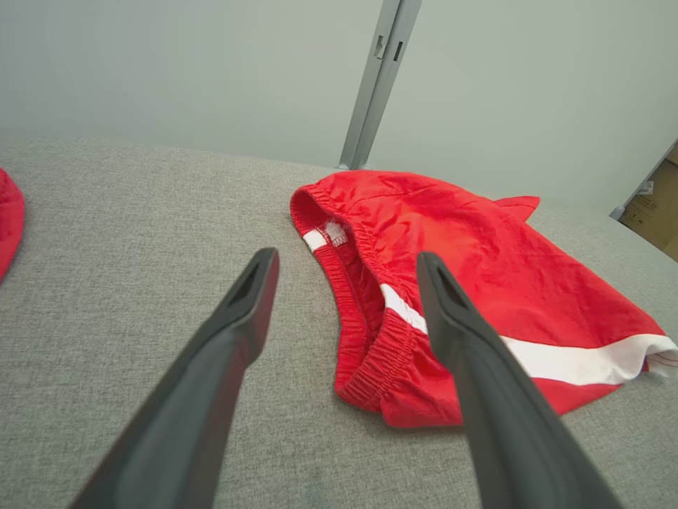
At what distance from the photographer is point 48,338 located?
0.16m

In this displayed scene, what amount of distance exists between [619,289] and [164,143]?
26.39 inches

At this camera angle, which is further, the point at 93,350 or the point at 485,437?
the point at 93,350

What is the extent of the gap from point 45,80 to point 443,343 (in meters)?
0.64

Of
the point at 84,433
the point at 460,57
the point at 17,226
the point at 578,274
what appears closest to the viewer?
the point at 84,433

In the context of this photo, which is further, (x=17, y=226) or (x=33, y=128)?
(x=33, y=128)

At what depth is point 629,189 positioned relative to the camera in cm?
101.8

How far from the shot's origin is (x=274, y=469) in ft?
0.50

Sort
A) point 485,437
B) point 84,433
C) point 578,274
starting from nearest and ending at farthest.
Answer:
point 485,437, point 84,433, point 578,274

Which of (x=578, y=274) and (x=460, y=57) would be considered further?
(x=460, y=57)

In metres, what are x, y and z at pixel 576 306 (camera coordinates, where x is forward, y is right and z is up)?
(0.276, 0.190, -0.042)

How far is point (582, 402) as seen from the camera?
0.22 m

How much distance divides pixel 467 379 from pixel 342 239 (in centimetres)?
19.6

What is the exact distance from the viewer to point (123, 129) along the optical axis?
0.54 m

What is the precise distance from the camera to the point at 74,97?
1.611 ft

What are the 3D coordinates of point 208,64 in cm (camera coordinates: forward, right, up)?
(52.1, -20.3, 29.6)

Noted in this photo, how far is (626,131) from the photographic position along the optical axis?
86.0 cm

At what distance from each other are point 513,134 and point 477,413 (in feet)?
2.83

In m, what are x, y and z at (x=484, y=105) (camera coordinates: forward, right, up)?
(0.718, 0.308, 0.315)

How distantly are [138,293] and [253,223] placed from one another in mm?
103

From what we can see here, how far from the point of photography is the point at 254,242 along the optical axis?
0.26 meters

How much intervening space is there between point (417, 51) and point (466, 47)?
3.93 inches

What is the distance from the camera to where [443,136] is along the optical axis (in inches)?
29.31
